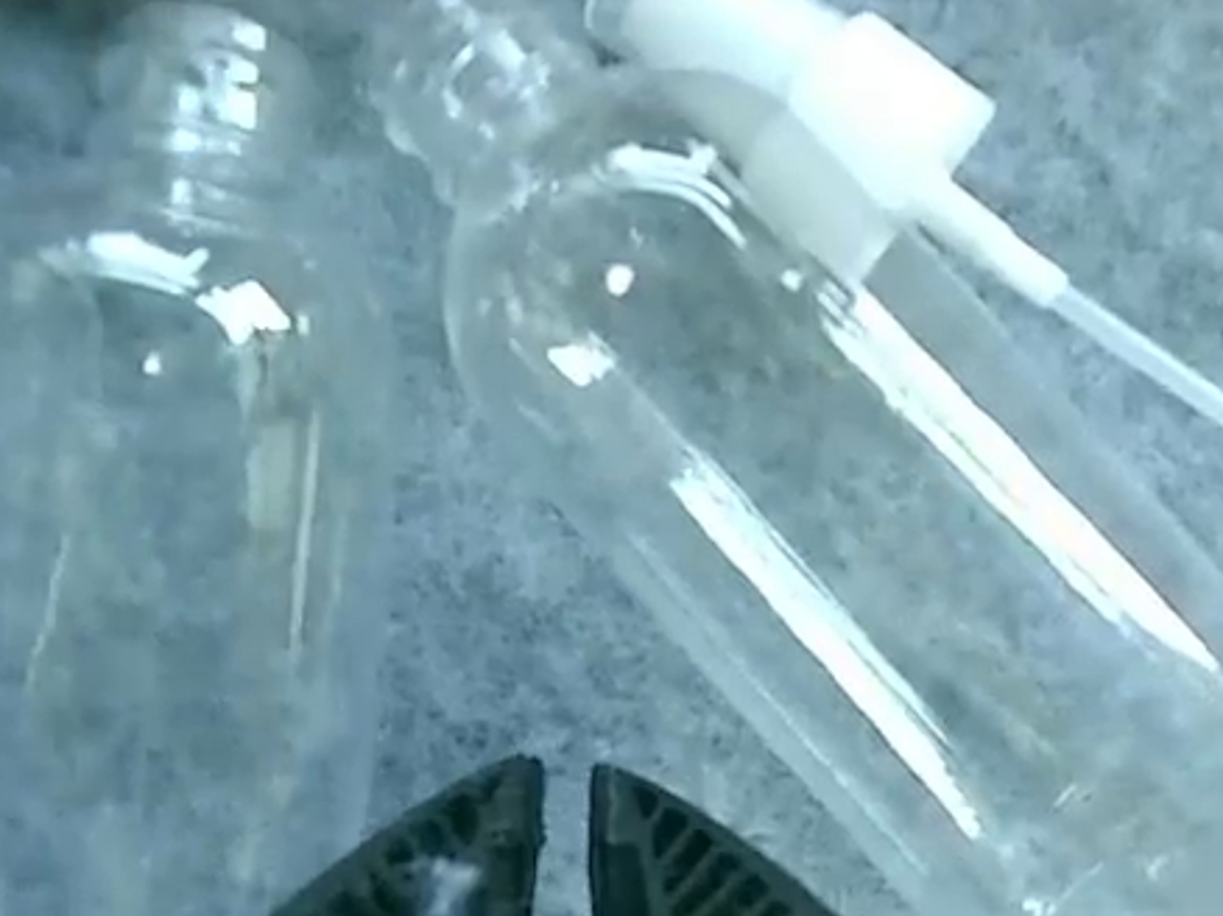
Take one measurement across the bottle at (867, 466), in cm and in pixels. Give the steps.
True size: about 5.2 cm
Edges: (674, 638), (1008, 341)
Size in pixels = sqrt((1008 - 674)^2 + (638 - 341)^2) = 447 px
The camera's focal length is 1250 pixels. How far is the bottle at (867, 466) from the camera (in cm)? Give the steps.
Distance = focal length * true size / size in pixels = 1250 * 5.2 / 447 = 14.5 cm
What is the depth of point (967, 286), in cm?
14.5
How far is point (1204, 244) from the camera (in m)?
0.148
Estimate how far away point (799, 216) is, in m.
0.140
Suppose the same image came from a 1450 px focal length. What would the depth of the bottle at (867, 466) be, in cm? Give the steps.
Distance = focal length * true size / size in pixels = 1450 * 5.2 / 447 = 16.9 cm
